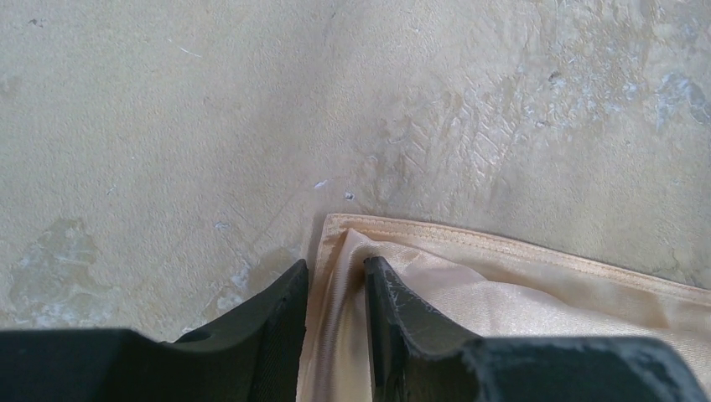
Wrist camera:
**Compared with the point at (x=511, y=239), is the point at (x=407, y=338) farther from the camera? (Y/N)**
N

**Measure the point at (x=492, y=23) to the point at (x=241, y=65), straight line. Tell me briefly.**
~11.6 cm

**The point at (x=111, y=204) is how far from the camera? Tell me briefly.**
Roughly 14.2 cm from the viewpoint.

